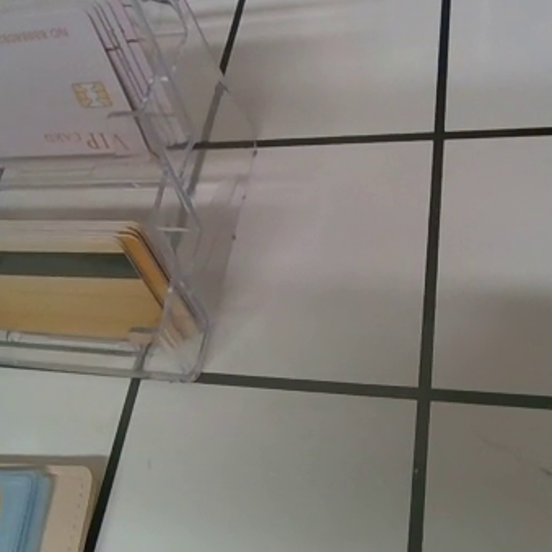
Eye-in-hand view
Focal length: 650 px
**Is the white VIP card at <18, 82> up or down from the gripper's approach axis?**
It's up.

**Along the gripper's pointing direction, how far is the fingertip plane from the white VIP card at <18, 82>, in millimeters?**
131 millimeters from the fingertips.

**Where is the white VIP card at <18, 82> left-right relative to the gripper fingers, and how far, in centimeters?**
Maybe 8.8 centimeters to the left.

